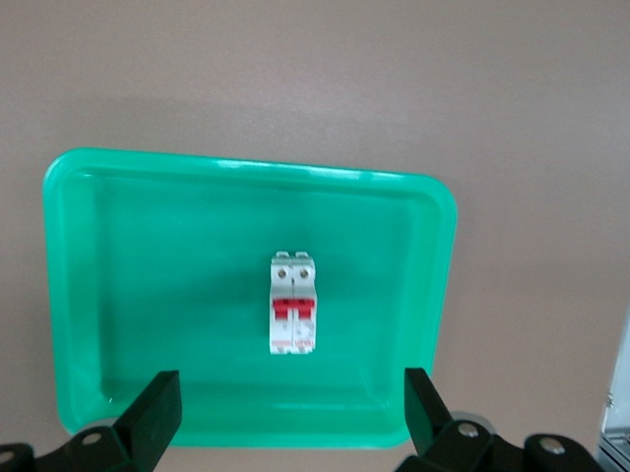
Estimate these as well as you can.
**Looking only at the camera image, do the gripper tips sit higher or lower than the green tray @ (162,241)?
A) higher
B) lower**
B

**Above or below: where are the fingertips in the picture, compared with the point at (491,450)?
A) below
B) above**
B

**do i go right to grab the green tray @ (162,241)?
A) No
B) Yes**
A

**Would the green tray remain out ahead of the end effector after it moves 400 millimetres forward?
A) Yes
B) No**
B

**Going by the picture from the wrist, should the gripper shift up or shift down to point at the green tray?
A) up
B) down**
A

